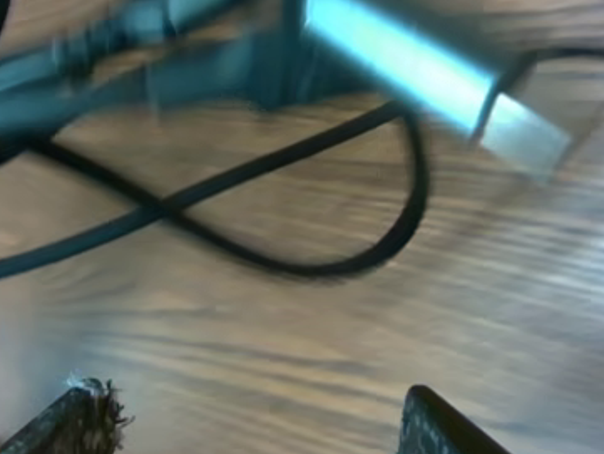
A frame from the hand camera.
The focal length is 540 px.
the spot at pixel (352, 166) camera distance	25.7 cm
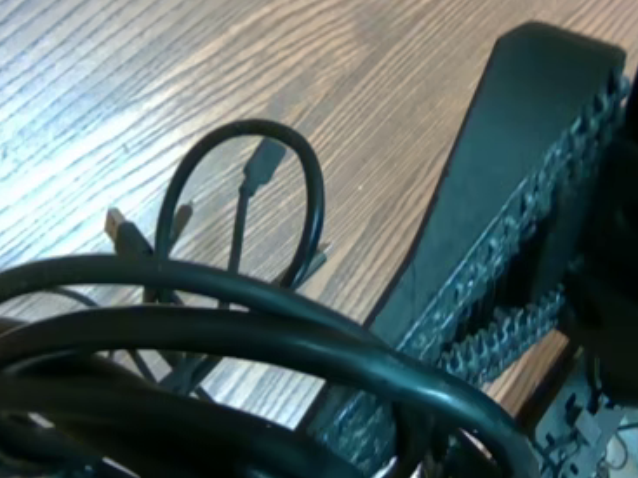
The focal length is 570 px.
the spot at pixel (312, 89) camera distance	40.6 cm
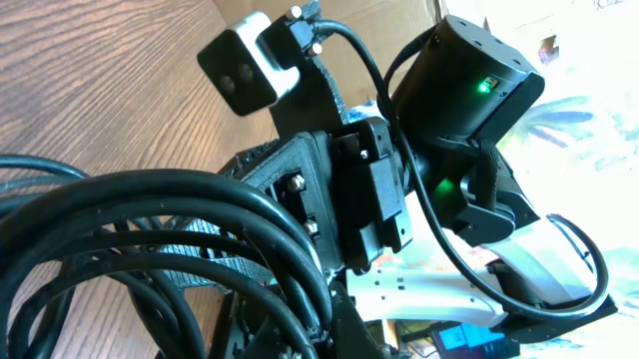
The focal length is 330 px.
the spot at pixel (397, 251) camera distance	15.2 cm
